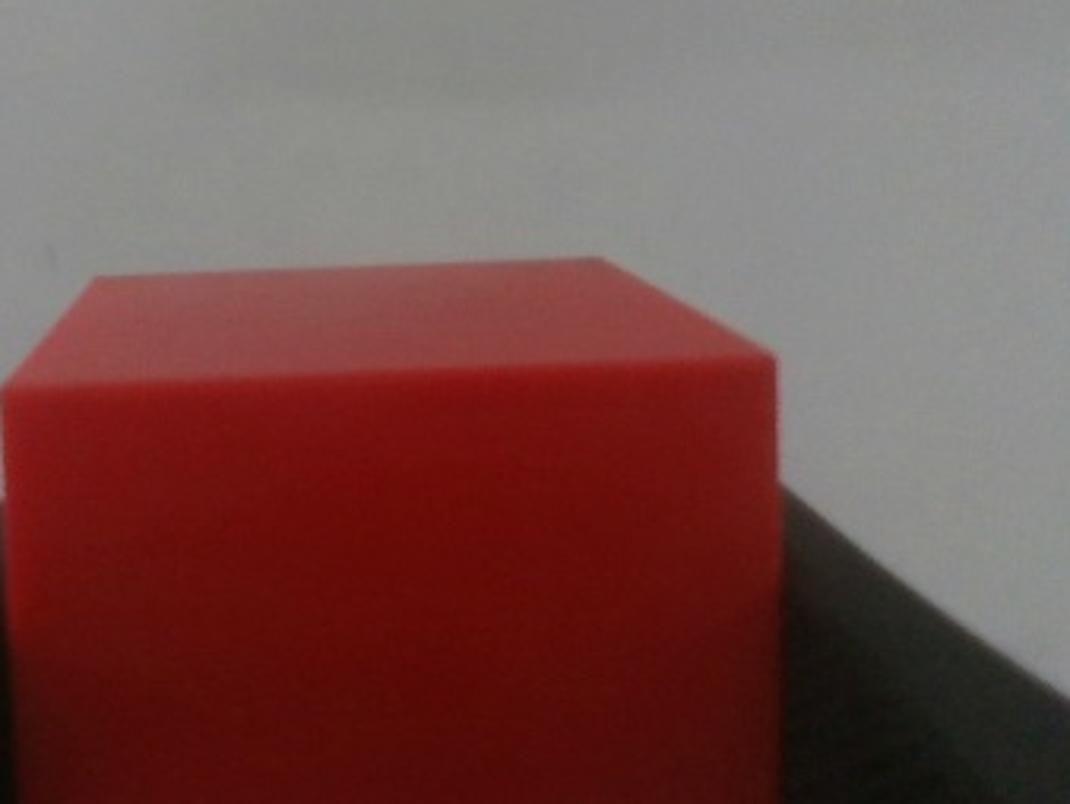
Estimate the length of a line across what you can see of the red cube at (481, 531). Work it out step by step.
Real span ≈ 5.4 cm
Edge pixels: (7, 531), (777, 531)
Apparent span = 777 − 7 = 770 px
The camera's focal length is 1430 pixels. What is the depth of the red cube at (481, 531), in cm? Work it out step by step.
Depth = focal length × real span / apparent span = 1430 × 5.4 / 770 = 10.0 cm
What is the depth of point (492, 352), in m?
0.108
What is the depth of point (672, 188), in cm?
22.2
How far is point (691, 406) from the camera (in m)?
0.102
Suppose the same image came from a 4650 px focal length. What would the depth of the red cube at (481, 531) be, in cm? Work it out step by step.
Depth = focal length × real span / apparent span = 4650 × 5.4 / 770 = 32.6 cm
